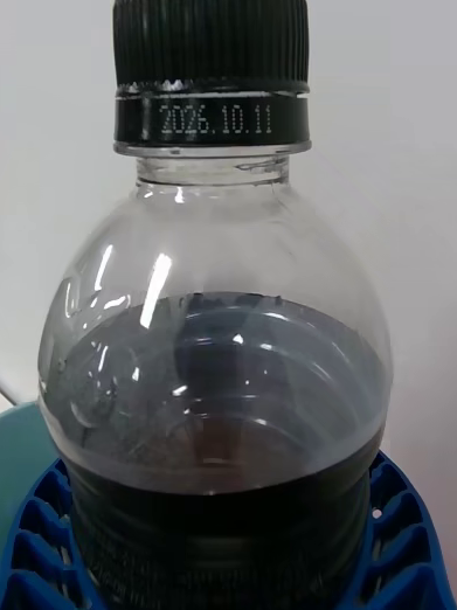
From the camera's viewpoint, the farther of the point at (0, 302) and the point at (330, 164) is the point at (0, 302).
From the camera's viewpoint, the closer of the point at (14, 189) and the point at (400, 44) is the point at (400, 44).
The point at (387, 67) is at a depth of 15.7 cm.
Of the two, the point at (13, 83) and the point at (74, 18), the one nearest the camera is the point at (74, 18).
